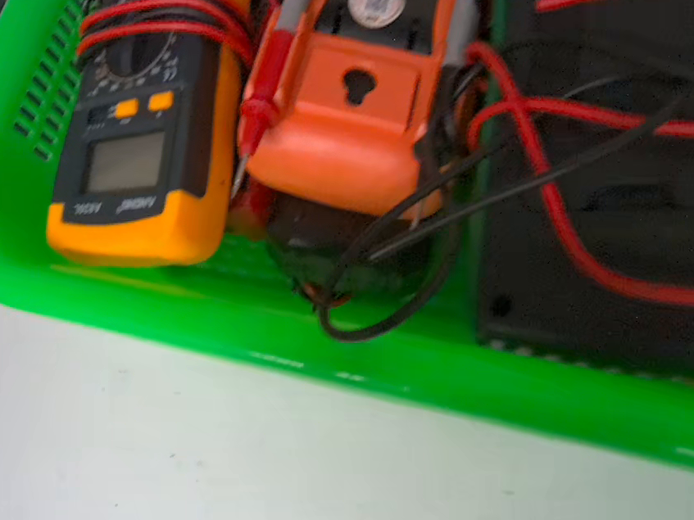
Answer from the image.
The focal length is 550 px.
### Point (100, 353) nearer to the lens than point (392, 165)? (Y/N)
N

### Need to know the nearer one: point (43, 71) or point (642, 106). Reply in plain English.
Point (642, 106) is closer.

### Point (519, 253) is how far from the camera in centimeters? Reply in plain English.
15.3 centimeters.

